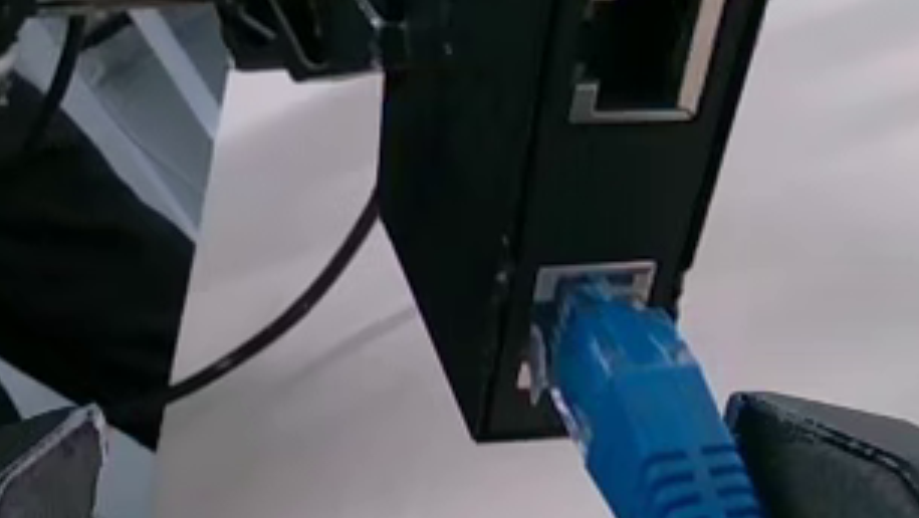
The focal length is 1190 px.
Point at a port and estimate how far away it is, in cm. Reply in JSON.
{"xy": [649, 31], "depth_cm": 9.8}
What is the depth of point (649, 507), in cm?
9.2
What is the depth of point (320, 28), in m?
0.141
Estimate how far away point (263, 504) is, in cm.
31.8
